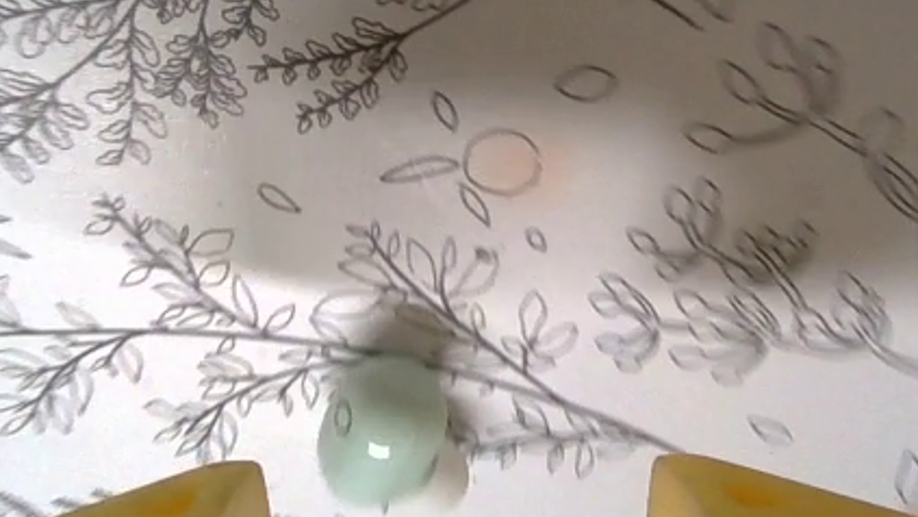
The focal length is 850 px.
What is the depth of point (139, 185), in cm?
10.5
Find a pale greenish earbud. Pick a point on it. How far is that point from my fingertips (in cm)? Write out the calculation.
Where the fingertips would meet: pixel (459, 496), depth ≈ 9.3 cm
Pale greenish earbud: pixel (383, 435), depth ≈ 10.7 cm
Ahead = object depth - fingertip depth = 10.7 - 9.3 = 1.4 cm
Right of the fingertips ≈ -0.9 cm
Down from the fingertips ≈ -0.3 cm
Distance = √(ahead² + right² + down²) = √(1.4² + (-0.9)² + (-0.3)²) = 1.7 cm
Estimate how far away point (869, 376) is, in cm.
11.6
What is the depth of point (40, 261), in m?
0.111
